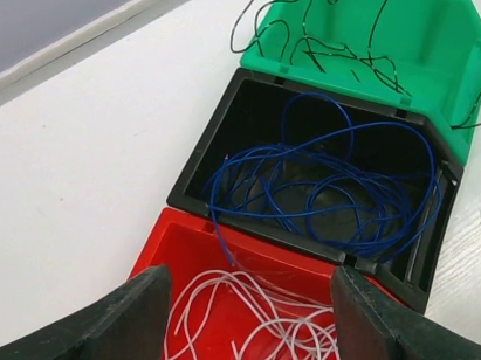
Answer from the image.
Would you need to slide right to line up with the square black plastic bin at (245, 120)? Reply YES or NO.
NO
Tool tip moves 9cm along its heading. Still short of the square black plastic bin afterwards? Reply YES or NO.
YES
